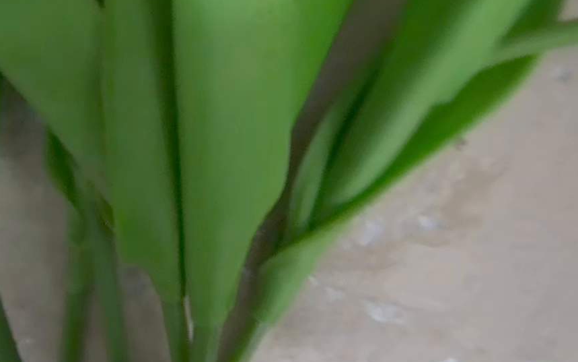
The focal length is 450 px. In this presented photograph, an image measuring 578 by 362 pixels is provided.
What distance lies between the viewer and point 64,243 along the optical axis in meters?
0.09

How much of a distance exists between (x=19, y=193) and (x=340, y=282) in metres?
0.08

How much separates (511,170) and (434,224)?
0.02 metres

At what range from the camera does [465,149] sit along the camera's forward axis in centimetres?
11.1

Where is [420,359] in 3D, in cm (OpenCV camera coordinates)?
(2.9, 3.9, 11.4)

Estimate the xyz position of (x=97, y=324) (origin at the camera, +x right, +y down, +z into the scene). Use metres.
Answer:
(-0.045, 0.031, 0.097)

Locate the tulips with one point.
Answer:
(231, 54)

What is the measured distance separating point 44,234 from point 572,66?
12.1cm

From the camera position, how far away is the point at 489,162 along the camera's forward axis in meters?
0.11

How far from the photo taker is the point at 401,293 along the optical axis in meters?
0.11

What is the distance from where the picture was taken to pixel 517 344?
0.12 m

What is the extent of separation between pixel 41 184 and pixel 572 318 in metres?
0.12

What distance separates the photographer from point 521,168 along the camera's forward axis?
0.11 m

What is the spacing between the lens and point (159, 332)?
100mm

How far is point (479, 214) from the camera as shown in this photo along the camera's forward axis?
11.3 cm
